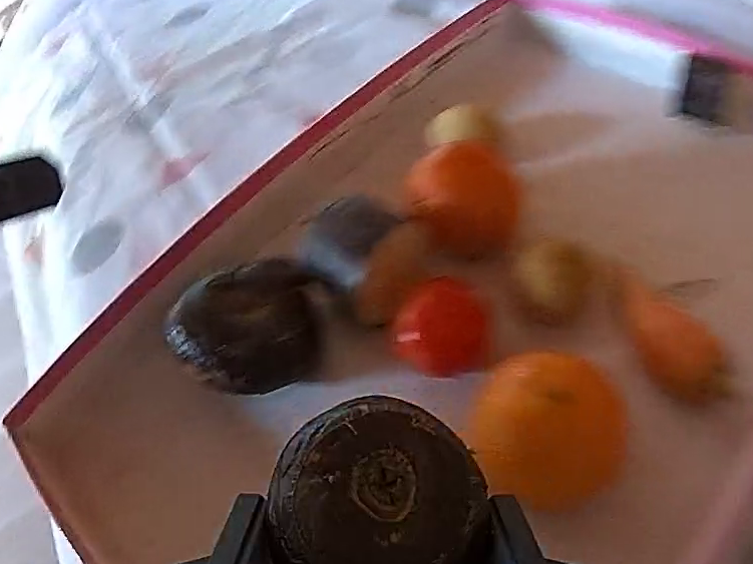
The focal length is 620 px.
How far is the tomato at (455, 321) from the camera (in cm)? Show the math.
Real span ~ 2.8 cm
Opposite edges: (419, 371), (476, 293)
Apparent span = sqrt((476 - 419)**2 + (371 - 293)**2) = 97 px
Distance = focal length * real span / apparent span = 620 * 2.8 / 97 = 17.9 cm
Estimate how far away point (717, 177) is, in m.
0.210
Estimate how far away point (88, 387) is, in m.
0.201
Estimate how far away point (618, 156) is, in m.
0.225
